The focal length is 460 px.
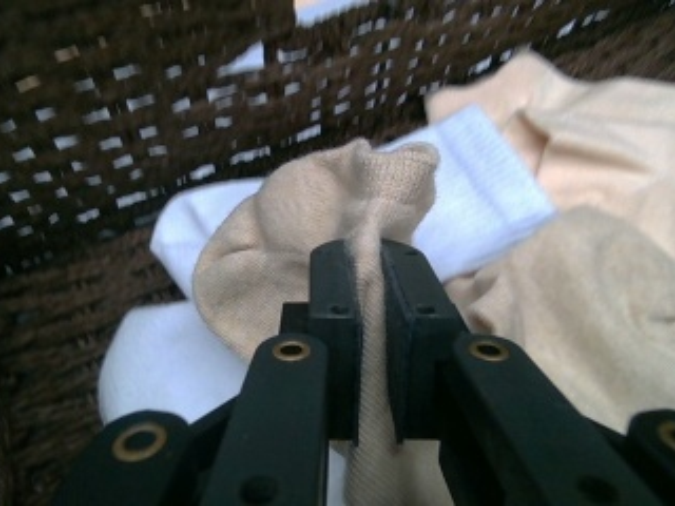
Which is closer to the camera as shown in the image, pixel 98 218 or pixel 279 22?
pixel 279 22

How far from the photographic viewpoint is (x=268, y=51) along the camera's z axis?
0.164 meters

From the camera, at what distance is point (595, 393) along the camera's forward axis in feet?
0.497

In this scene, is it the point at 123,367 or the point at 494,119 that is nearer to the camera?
the point at 123,367

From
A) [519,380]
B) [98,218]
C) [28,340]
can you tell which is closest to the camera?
[519,380]

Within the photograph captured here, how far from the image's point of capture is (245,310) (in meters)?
0.125

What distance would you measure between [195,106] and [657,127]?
0.184 metres

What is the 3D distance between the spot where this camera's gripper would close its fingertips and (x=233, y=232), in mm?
46

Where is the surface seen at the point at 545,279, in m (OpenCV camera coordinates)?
(0.071, 0.009, 0.160)

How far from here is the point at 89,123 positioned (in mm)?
151

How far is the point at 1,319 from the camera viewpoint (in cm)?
16.9

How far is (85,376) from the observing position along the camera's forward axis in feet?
0.531

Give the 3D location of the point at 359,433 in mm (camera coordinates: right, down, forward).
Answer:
(4, 35, 89)

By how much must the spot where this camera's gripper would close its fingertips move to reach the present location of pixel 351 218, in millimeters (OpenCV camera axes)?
(-1, -17, 8)

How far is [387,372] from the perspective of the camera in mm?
91

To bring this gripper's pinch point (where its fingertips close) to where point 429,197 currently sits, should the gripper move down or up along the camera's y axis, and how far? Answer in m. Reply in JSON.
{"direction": "up", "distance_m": 0.022}

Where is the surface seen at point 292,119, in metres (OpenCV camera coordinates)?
(-0.020, -0.057, 0.195)

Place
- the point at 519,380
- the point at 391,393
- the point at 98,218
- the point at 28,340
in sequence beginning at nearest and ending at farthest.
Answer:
the point at 519,380, the point at 391,393, the point at 28,340, the point at 98,218

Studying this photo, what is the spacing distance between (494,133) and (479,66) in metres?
0.052

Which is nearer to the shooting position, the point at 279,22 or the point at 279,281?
the point at 279,281

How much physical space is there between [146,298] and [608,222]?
0.573ft

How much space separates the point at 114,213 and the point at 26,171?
4.2 cm

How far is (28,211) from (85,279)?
0.108 feet

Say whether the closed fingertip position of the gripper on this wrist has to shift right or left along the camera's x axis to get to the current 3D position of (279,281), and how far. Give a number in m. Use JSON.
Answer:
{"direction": "left", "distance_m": 0.020}

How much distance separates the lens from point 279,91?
176 millimetres

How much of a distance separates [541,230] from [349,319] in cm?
11.1

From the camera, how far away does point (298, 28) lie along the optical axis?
0.536 feet
